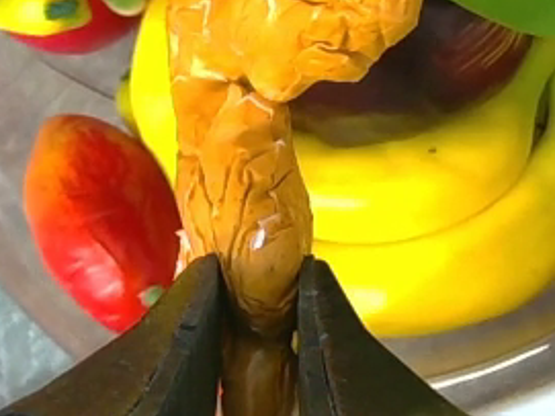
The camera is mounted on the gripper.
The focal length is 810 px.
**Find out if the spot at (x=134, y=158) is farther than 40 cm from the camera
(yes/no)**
No.

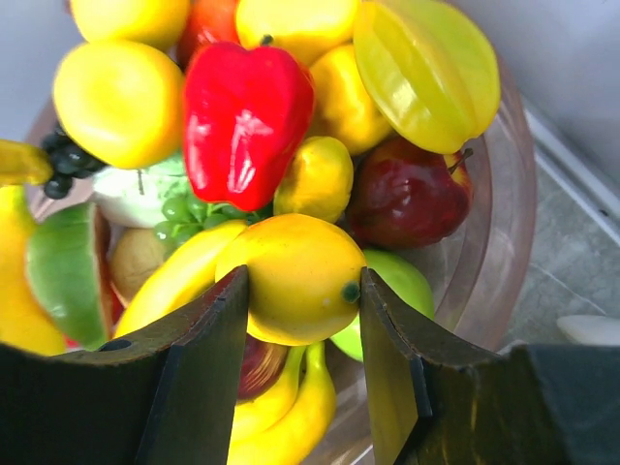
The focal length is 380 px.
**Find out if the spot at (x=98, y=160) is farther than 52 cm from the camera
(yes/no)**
No.

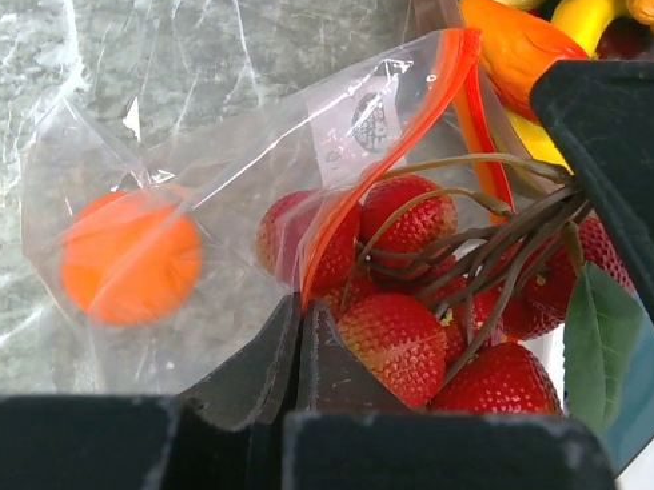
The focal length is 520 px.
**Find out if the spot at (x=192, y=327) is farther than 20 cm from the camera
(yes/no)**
Yes.

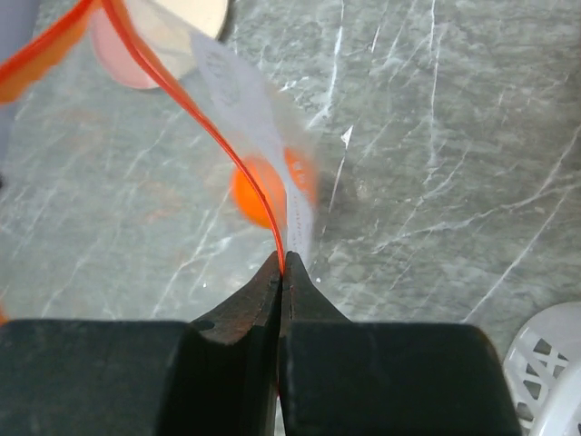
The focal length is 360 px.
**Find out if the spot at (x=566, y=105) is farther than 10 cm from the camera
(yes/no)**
Yes.

